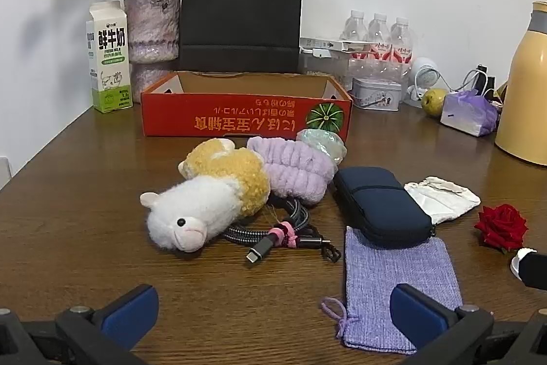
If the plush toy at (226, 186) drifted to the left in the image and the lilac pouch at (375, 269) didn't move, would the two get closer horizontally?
no
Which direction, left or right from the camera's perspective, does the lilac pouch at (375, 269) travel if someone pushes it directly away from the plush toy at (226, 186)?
right
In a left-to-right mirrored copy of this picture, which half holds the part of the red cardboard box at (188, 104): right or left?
right
